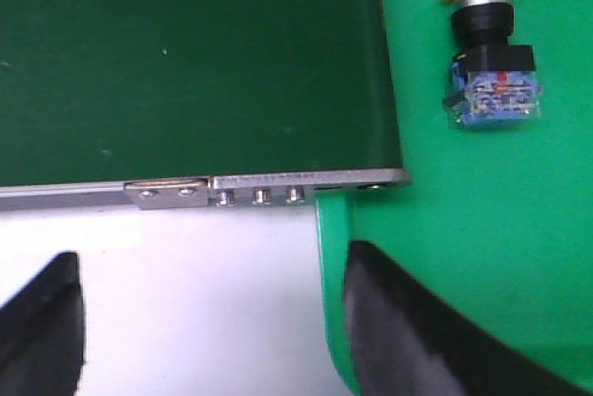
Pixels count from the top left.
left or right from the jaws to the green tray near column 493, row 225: right
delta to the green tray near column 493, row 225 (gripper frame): 13.6 cm right, then 7.4 cm down, then 15.4 cm forward
